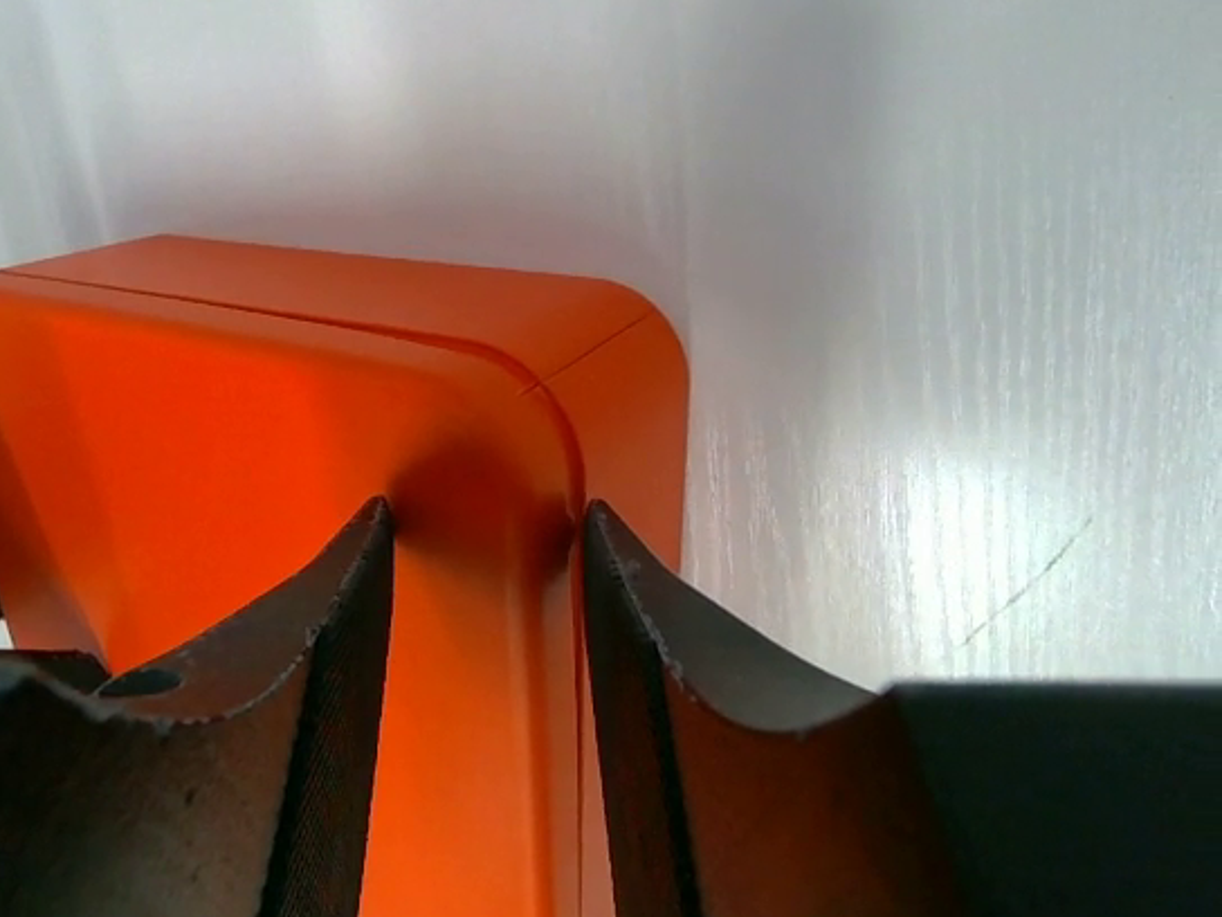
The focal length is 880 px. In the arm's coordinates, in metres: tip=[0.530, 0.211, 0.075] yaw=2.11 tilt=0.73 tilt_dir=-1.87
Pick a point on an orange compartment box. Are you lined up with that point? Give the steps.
Orange compartment box: pixel (176, 410)
Spot straight below the gripper: (489, 516)
Error right in the image ≈ -0.068 m
Error up in the image ≈ 0.008 m
Image right, in the arm's axes = (cos(yaw), sin(yaw)) = (cos(2.11), sin(2.11)) = (-0.513, 0.858)
Image up, in the arm's axes = (-sin(yaw), cos(yaw)) = (-0.858, -0.513)
Move = error right × image right + error up × image up = -0.068 × (-0.513, 0.858) + 0.008 × (-0.858, -0.513) = (0.028, -0.062) m
New position = tip + move = (0.530, 0.211) + (0.028, -0.062) = (0.558, 0.149) m
Distance to move = √(0.028² + (-0.062)²) = 0.068 m
Lined up (within 0.02 m)? 0.068 ≥ 0.02, so no
